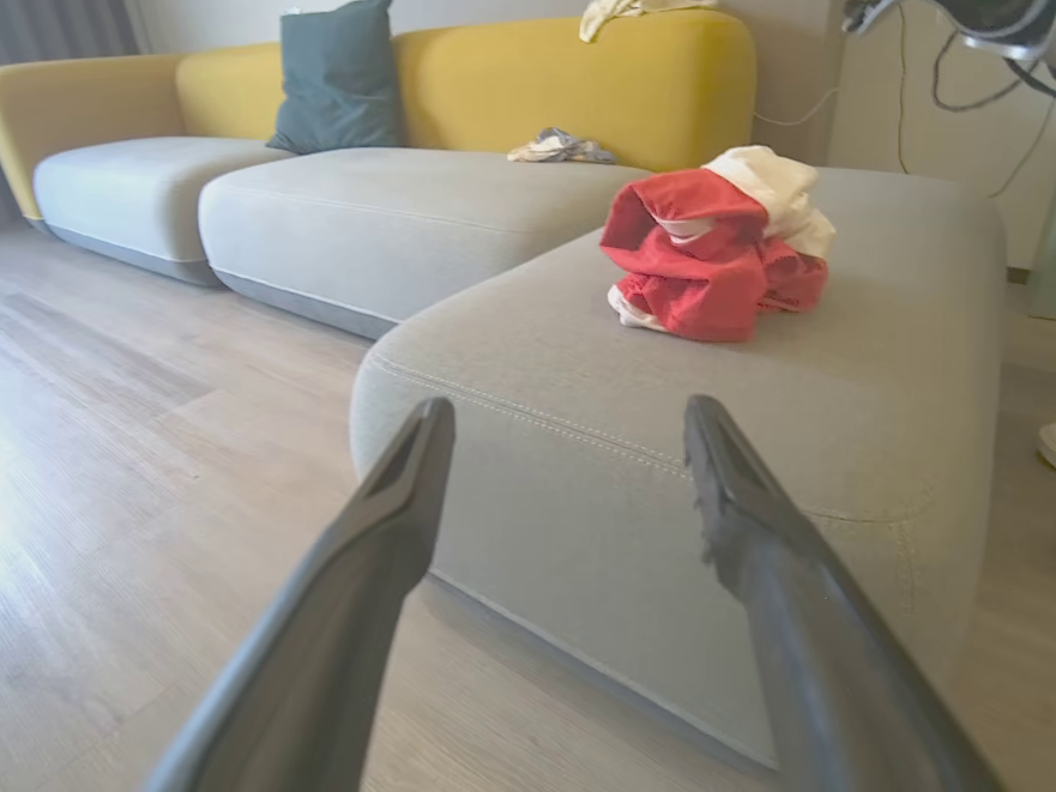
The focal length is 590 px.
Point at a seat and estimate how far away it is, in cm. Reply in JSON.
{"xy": [878, 325], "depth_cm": 52.5}
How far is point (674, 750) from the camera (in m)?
0.558
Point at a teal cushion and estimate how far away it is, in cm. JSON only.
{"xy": [339, 74], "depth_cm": 161.0}
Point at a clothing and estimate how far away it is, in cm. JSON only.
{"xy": [710, 253], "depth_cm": 50.0}
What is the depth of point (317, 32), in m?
1.644
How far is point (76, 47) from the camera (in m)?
2.635
